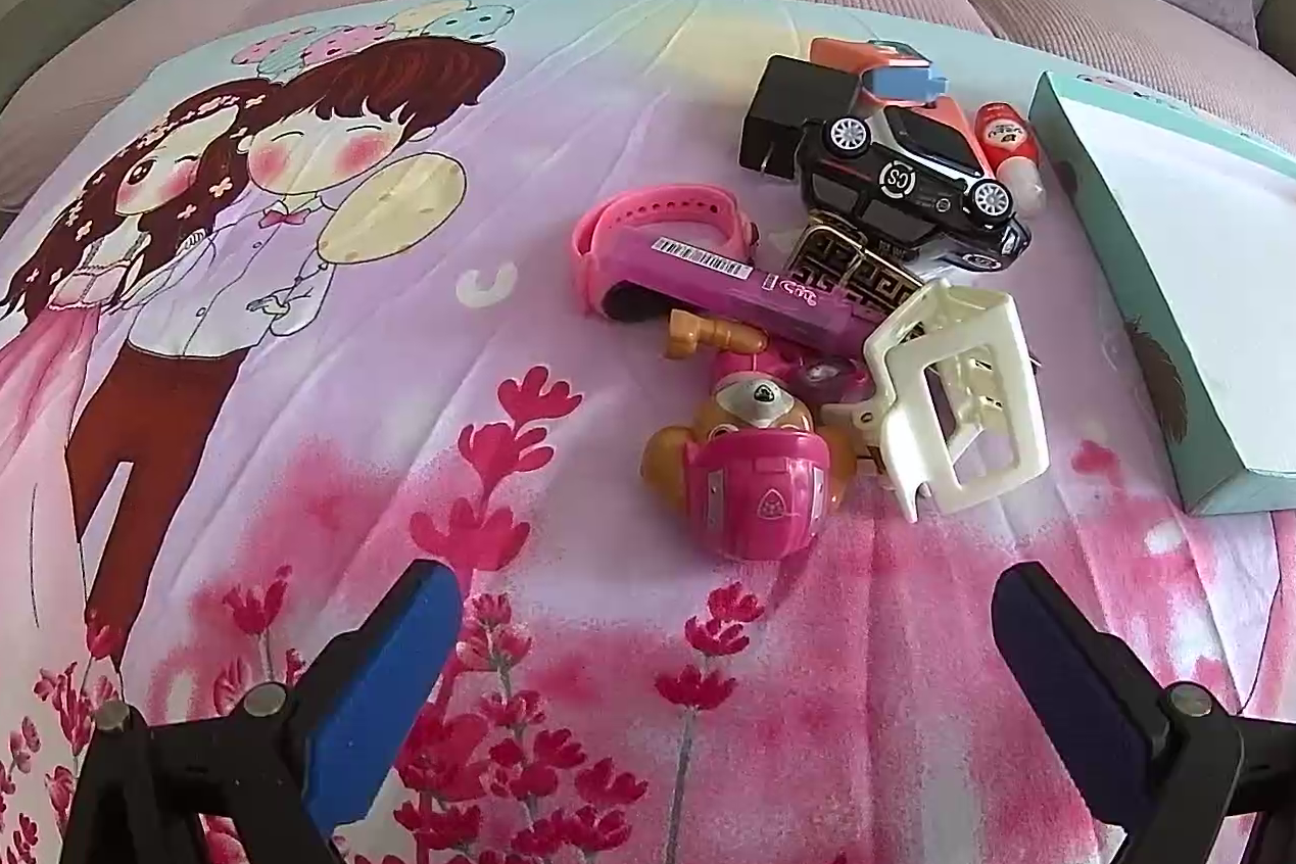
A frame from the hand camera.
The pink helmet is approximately 30 mm in width.
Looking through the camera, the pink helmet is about 126 mm away.
